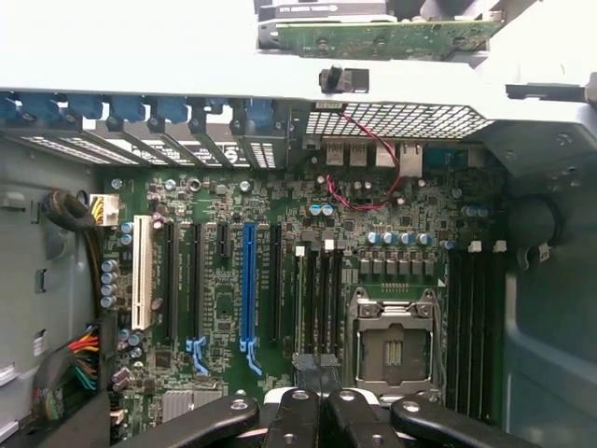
(1) What's the depth to the CPU socket located at (392, 351)?
Solution: I'd estimate 29.4 centimeters.
(2) Nearer to camera: point (506, 399), or point (351, 115)?
Solution: Going with point (351, 115).
(3) Is point (555, 406) or is point (496, 220) the farther one from the camera?
Solution: Point (496, 220), it's more distant.
